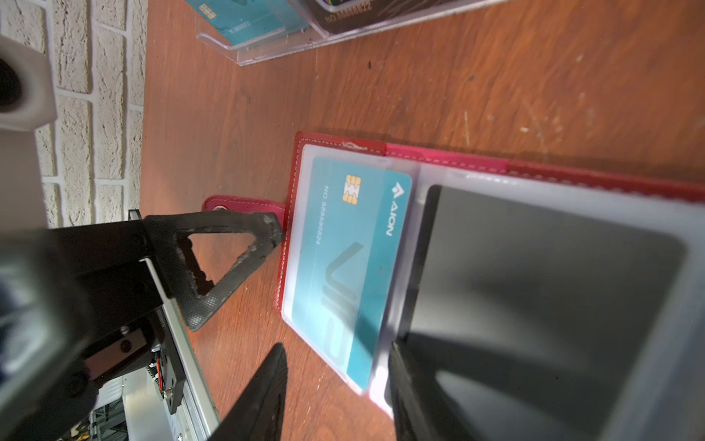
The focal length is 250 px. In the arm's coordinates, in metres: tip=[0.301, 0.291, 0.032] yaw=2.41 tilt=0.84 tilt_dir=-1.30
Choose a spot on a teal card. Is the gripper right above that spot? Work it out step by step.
Teal card: pixel (343, 248)
Going straight down, the gripper lands at: (360, 339)
Offset right in the picture ≈ -0.009 m
Offset up in the picture ≈ 0.036 m
Picture right, in the arm's axes = (cos(yaw), sin(yaw)) = (cos(2.41), sin(2.41)) = (-0.744, 0.668)
Picture up, in the arm's axes = (-sin(yaw), cos(yaw)) = (-0.668, -0.744)
Move = offset right × picture right + offset up × picture up = -0.009 × (-0.744, 0.668) + 0.036 × (-0.668, -0.744) = (-0.017, -0.033) m
New position = tip + move = (0.301, 0.291) + (-0.017, -0.033) = (0.284, 0.258) m
Distance to move = √((-0.017)² + (-0.033)²) = 0.037 m
Lined up (within 0.02 m)? 0.037 ≥ 0.02, so no
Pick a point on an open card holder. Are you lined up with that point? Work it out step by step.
Open card holder: pixel (438, 157)
Going straight down, the gripper lands at: (360, 339)
Offset right in the picture ≈ 0.029 m
Offset up in the picture ≈ 0.069 m
Picture right, in the arm's axes = (cos(yaw), sin(yaw)) = (cos(2.41), sin(2.41)) = (-0.744, 0.668)
Picture up, in the arm's axes = (-sin(yaw), cos(yaw)) = (-0.668, -0.744)
Move = offset right × picture right + offset up × picture up = 0.029 × (-0.744, 0.668) + 0.069 × (-0.668, -0.744) = (-0.068, -0.032) m
New position = tip + move = (0.301, 0.291) + (-0.068, -0.032) = (0.233, 0.259) m
Distance to move = √((-0.068)² + (-0.032)²) = 0.075 m
Lined up (within 0.02 m)? 0.075 ≥ 0.02, so no
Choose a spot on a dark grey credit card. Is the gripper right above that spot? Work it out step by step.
Dark grey credit card: pixel (533, 286)
Going straight down, the gripper lands at: (360, 339)
Offset right in the picture ≈ 0.058 m
Offset up in the picture ≈ 0.034 m
Picture right, in the arm's axes = (cos(yaw), sin(yaw)) = (cos(2.41), sin(2.41)) = (-0.744, 0.668)
Picture up, in the arm's axes = (-sin(yaw), cos(yaw)) = (-0.668, -0.744)
Move = offset right × picture right + offset up × picture up = 0.058 × (-0.744, 0.668) + 0.034 × (-0.668, -0.744) = (-0.066, 0.013) m
New position = tip + move = (0.301, 0.291) + (-0.066, 0.013) = (0.235, 0.304) m
Distance to move = √((-0.066)² + 0.013²) = 0.067 m
Lined up (within 0.02 m)? 0.067 ≥ 0.02, so no
